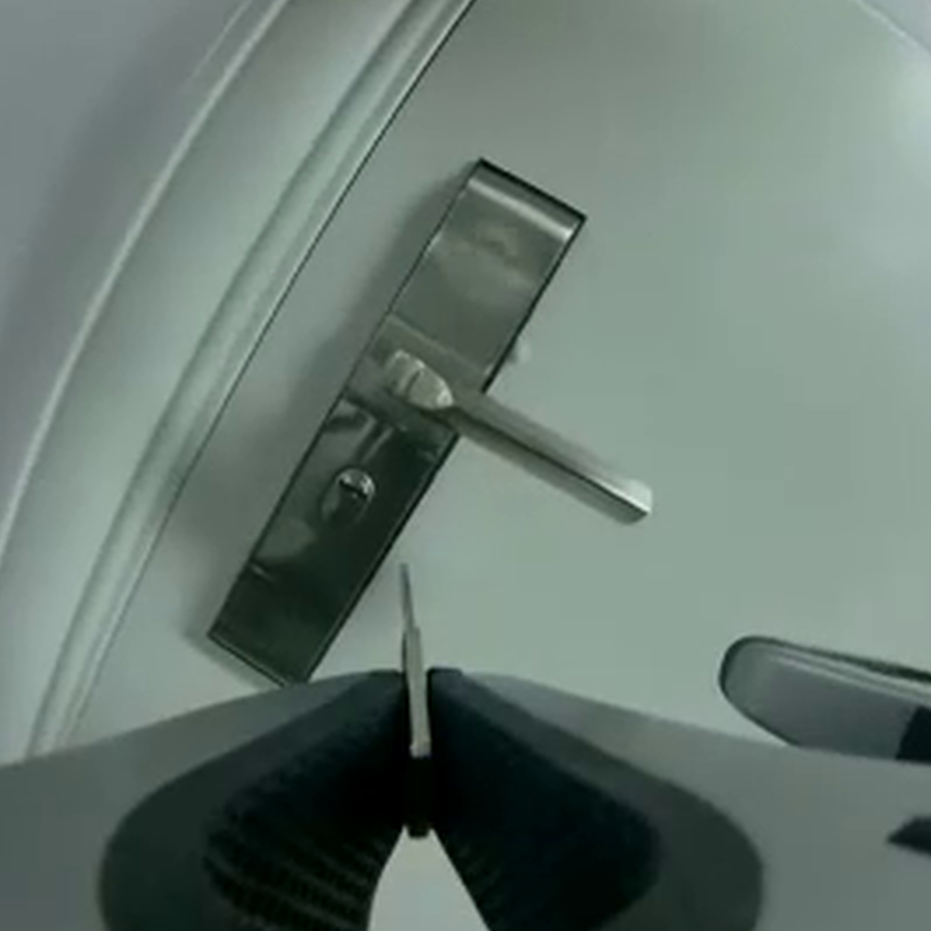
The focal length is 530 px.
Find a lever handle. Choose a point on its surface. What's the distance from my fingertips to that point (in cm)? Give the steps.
Where the fingertips would meet: at (437, 660), depth ~ 11.0 cm
Lever handle: at (411, 376), depth ~ 23.3 cm
Forward = object depth - fingertip depth = 23.3 - 11.0 = 12.3 cm
Right of the fingertips ~ -0.4 cm
Down from the fingertips ~ -7.2 cm
Straight-line distance = sqrt(forward**2 + right**2 + down**2) = sqrt(12.3**2 + (-0.4)**2 + (-7.2)**2) = 14.3 cm
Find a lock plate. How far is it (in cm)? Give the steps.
Position in the image: (467, 302)
Edge pixels: (340, 395), (445, 457)
Size in pixels = sqrt((445 - 340)**2 + (457 - 395)**2) = 122 px
Real size ~ 6.6 cm
Distance = focal length * real size / size in pixels = 530 * 6.6 / 122 = 28.7 cm
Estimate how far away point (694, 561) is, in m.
0.278
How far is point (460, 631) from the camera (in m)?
0.295
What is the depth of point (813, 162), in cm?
25.8
